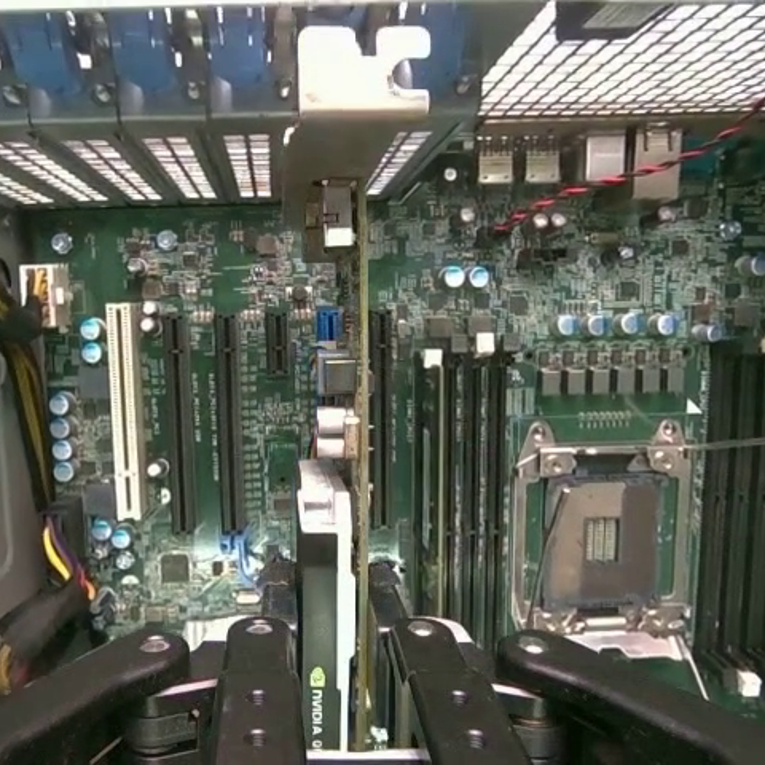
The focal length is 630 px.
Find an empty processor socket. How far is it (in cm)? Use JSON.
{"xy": [612, 542], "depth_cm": 26.9}
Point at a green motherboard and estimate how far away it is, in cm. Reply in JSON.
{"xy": [612, 303], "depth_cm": 25.7}
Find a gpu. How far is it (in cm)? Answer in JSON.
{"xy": [324, 526], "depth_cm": 13.1}
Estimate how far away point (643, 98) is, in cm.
19.6
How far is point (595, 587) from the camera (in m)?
0.27
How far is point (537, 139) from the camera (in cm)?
23.3
